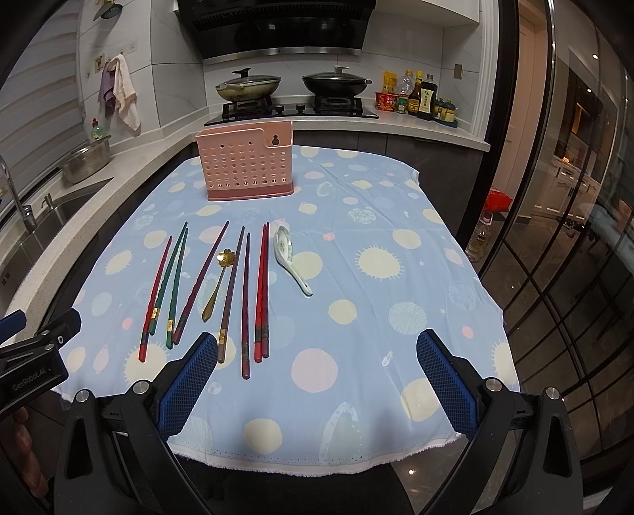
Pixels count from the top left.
Distance of pixel (197, 205) from the lens?
=> Approx. 45.8 cm
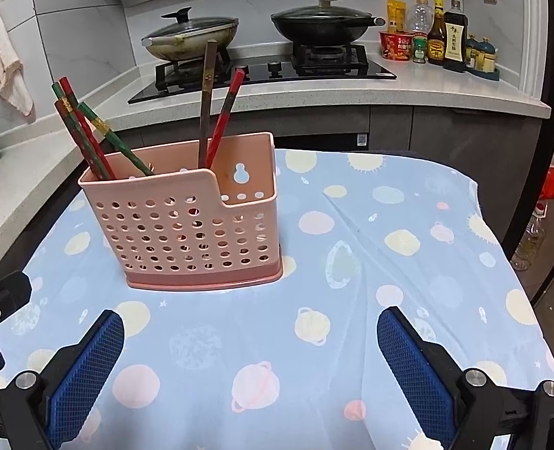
Distance of pixel (374, 349) from the lens?
=> Approx. 26.4 cm
